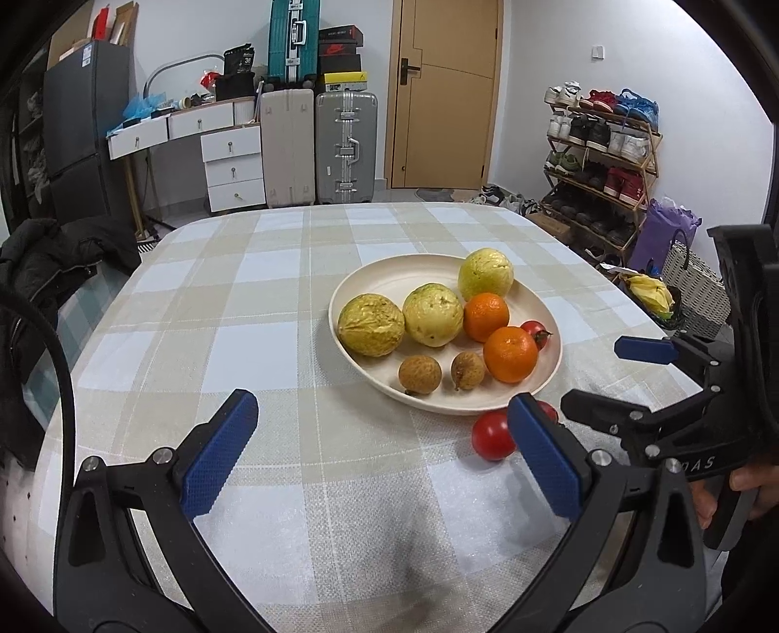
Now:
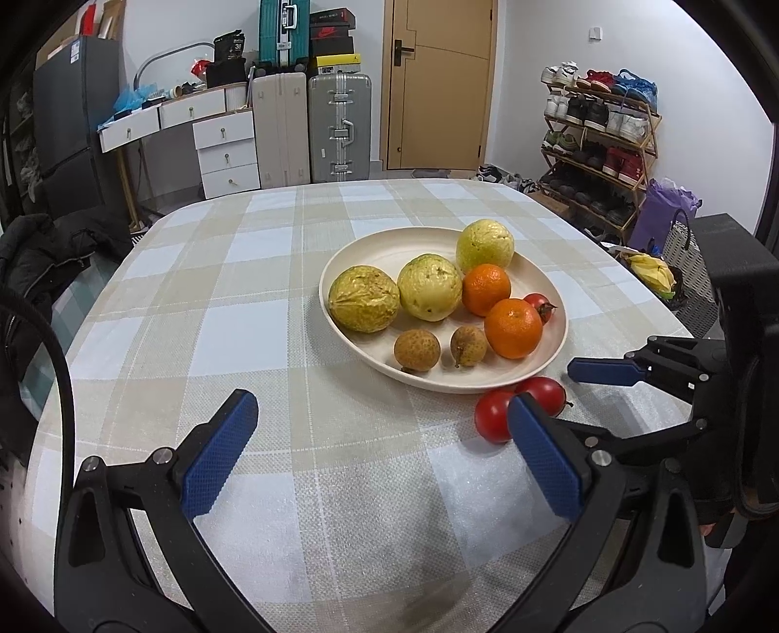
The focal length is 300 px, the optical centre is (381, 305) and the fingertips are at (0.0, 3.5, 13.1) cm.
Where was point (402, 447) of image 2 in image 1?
[404, 463]
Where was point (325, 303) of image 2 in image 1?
[334, 328]
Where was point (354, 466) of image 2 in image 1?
[359, 480]
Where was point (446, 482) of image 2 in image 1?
[444, 496]
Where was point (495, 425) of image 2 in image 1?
[491, 444]
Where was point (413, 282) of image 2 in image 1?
[417, 310]
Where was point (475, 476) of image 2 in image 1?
[472, 491]
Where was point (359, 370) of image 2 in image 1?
[365, 392]
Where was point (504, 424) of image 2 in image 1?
[499, 442]
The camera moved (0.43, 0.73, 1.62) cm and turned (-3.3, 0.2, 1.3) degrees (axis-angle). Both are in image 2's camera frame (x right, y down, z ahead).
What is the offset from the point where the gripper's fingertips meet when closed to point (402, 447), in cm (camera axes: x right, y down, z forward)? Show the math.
Same point in image 1: (404, 463)
Lens distortion: too large to triangulate
Depth ≈ 17.7 cm
Right of the camera ≈ 1.4 cm
Down from the camera ≈ 9.1 cm
From the fingertips = (right, down, depth) - fingertips = (1.4, 9.1, 17.7) - (0.0, 3.5, 13.1) = (1.4, 5.6, 4.6) cm
Would the fingertips close on that exact spot? no
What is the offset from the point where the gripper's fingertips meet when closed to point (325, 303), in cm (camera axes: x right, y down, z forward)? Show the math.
Same point in image 1: (334, 328)
Lens distortion: small
Without the rotation = (334, 328) rotated by (3.3, -0.2, -1.3) degrees = (333, 312)
Disparity in y = 312 - 303 = 9 px, too small to triangulate
Depth ≈ 24.4 cm
Right of the camera = (x - centre x) × depth / focal length = (325 - 381) × 24.4 / 300 = -4.6 cm
Down from the camera = (y - centre y) × depth / focal length = (303 - 305) × 24.4 / 300 = -0.2 cm
From the fingertips = (right, down, depth) - fingertips = (-4.6, -0.2, 24.4) - (0.0, 3.5, 13.1) = (-4.6, -3.7, 11.3) cm
Would the fingertips close on that exact spot? no
